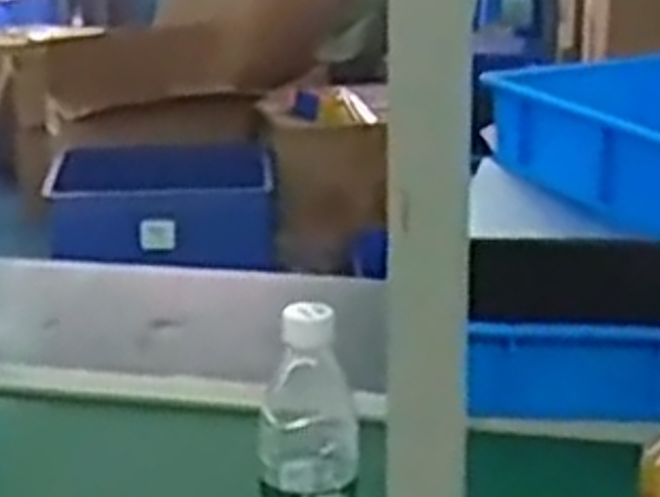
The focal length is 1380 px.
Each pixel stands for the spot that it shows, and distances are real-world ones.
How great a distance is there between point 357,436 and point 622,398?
1.278 ft

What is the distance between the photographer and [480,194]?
4.604ft

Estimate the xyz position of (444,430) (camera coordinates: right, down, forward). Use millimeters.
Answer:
(74, 117, 916)

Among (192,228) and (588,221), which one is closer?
(588,221)

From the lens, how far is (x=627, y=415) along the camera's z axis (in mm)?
1217

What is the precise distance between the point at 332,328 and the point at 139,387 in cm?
54.3

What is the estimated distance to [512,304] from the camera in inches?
47.56

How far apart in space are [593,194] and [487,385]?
0.794 ft

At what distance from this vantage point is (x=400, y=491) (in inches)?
35.50

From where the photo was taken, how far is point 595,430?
4.019 ft

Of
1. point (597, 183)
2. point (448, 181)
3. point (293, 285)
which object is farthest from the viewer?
point (293, 285)

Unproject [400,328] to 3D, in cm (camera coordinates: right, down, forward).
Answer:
(4.5, 5.0, 89.0)

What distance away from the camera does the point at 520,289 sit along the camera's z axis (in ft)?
3.94

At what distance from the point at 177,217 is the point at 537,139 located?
1698 mm

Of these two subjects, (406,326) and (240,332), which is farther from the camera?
(240,332)

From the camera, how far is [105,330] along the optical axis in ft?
5.19

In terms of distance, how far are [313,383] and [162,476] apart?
0.56 m

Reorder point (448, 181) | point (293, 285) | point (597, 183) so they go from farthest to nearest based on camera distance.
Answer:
point (293, 285), point (597, 183), point (448, 181)

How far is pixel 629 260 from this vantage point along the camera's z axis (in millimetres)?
1185

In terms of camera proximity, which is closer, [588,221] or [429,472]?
[429,472]

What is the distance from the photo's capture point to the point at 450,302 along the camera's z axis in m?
0.89

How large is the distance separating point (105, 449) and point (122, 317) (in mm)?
193

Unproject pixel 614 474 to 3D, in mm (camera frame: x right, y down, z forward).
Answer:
(249, 197, 1243)
